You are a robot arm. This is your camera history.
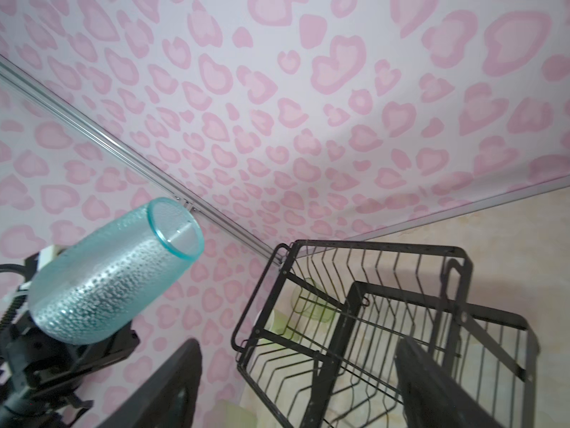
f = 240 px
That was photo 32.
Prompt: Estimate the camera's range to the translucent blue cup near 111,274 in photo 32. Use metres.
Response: Around 0.185 m

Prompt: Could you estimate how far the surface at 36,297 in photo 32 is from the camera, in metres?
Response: Around 0.192 m

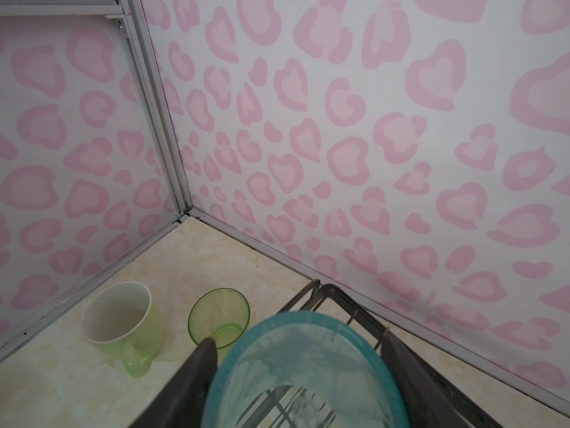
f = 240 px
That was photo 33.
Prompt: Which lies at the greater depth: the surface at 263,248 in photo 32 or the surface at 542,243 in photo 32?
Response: The surface at 263,248 in photo 32

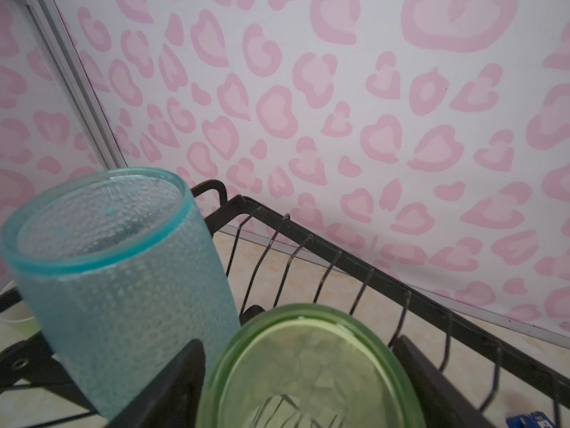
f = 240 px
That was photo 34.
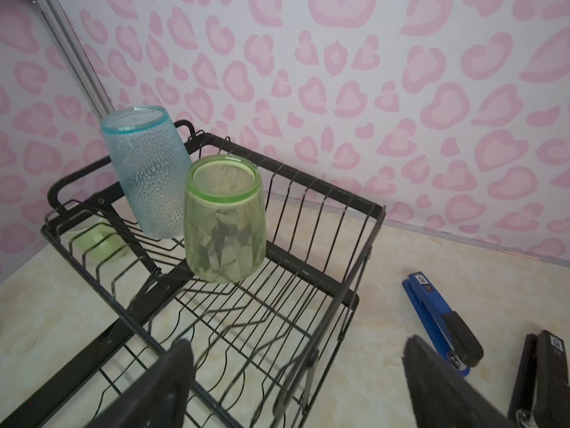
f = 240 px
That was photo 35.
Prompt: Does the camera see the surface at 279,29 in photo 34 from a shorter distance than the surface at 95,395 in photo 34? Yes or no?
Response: No

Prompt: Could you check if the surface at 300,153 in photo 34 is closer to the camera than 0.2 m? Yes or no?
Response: No

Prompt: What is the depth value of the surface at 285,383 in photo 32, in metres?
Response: Around 0.590 m

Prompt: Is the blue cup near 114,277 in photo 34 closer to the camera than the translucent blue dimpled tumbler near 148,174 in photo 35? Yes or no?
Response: Yes

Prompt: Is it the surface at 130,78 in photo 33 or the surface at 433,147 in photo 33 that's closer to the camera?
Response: The surface at 433,147 in photo 33

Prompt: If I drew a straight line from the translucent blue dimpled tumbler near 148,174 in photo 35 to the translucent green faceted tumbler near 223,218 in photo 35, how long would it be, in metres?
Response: Around 0.099 m

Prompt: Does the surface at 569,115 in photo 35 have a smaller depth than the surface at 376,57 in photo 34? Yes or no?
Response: No

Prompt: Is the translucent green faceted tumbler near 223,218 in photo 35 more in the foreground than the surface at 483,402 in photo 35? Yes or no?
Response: No

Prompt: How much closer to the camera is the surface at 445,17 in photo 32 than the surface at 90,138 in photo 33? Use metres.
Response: 0.138 m

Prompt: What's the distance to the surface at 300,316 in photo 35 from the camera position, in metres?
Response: Around 0.410 m

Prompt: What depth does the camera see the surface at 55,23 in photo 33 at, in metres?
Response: Around 0.356 m

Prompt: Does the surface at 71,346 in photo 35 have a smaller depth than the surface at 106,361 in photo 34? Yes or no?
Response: No

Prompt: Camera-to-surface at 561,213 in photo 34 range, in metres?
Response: Around 0.289 m

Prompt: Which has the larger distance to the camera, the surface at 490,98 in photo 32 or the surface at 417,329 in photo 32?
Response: The surface at 417,329 in photo 32

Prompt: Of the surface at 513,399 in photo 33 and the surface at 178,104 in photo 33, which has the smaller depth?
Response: The surface at 513,399 in photo 33

